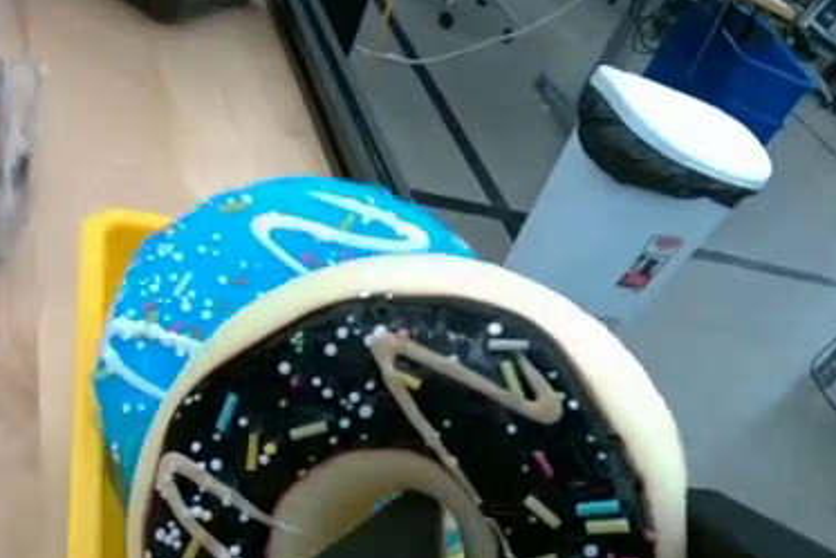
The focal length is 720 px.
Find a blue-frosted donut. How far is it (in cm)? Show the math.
Position in the image: (285, 227)
Endpoints: (97, 394), (385, 192)
Span in pixels = sqrt((385 - 97)^2 + (394 - 192)^2) = 352 px
Real span: about 6.4 cm
Depth = focal length * real span / span in pixels = 720 * 6.4 / 352 = 13.1 cm
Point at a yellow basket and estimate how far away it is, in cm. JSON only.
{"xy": [110, 234], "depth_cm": 14.8}
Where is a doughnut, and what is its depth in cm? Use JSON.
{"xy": [415, 375], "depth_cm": 8.9}
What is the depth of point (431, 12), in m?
3.160
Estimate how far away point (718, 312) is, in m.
2.422
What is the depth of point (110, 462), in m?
0.121
